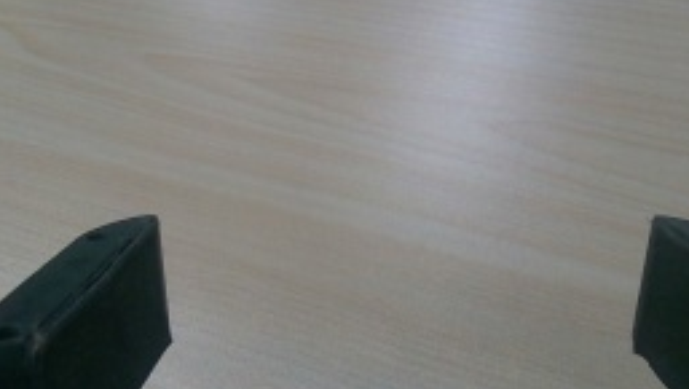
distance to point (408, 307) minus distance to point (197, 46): -4.0 inches
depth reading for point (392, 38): 9.9 inches
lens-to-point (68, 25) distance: 10.6 inches
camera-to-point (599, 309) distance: 5.8 inches
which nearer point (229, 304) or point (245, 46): point (229, 304)
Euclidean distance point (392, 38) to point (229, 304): 5.8 inches
